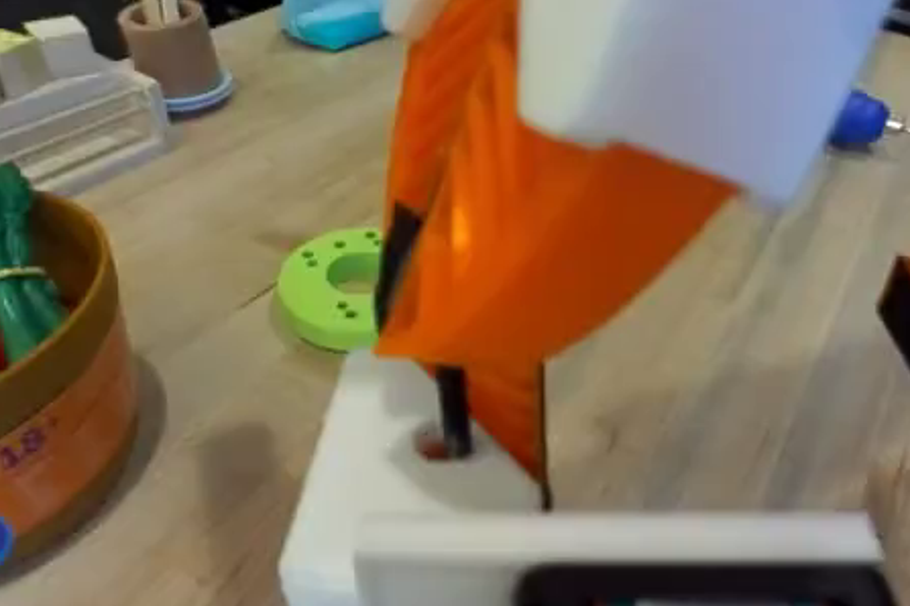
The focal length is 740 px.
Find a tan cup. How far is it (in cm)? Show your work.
Pixel: (174, 47)
Opposite edges: (133, 59), (211, 36)
Span in the image = sqrt((211 - 133)**2 + (59 - 36)**2) = 81 px
Real span ~ 5.6 cm
Depth = focal length * real span / span in the image = 740 * 5.6 / 81 = 51.2 cm
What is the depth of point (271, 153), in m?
0.532
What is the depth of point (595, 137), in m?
0.088
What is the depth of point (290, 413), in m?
0.352
